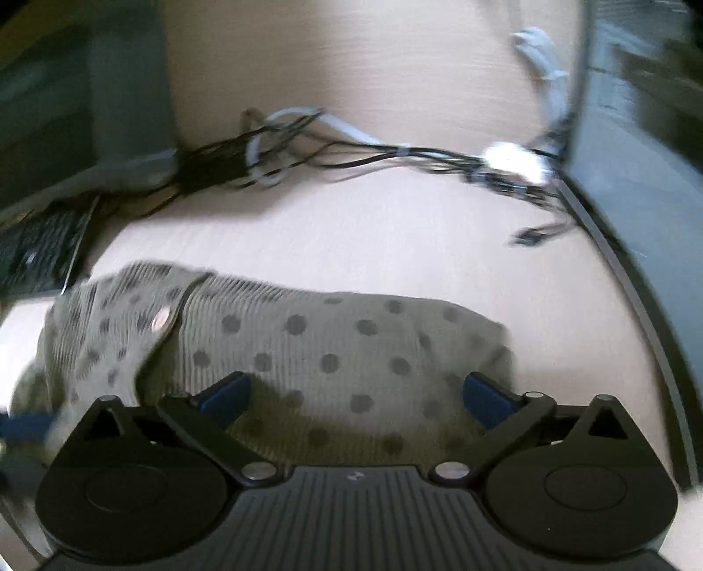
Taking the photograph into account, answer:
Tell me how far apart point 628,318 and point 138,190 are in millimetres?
563

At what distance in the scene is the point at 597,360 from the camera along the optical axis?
171 millimetres

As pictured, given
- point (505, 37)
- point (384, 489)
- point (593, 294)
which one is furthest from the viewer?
point (505, 37)

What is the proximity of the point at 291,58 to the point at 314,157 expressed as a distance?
0.437ft

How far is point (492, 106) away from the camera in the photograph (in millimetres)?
320

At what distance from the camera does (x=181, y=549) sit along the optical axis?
3.3 cm

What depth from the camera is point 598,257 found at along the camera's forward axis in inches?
9.38

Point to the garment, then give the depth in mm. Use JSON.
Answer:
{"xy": [307, 346], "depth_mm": 117}

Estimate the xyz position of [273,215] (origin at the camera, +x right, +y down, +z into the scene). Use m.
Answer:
(-0.082, -0.080, 0.304)

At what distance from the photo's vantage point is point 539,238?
0.847 feet

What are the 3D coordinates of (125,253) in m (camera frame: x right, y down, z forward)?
(-0.252, -0.048, 0.286)

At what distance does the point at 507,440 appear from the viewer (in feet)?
0.216

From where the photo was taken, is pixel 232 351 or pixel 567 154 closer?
pixel 232 351

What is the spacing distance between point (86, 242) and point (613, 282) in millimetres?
528

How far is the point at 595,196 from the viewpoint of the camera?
238 mm

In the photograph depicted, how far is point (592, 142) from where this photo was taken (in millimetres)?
230

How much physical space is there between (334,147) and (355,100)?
65 millimetres

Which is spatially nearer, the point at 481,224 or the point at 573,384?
the point at 573,384
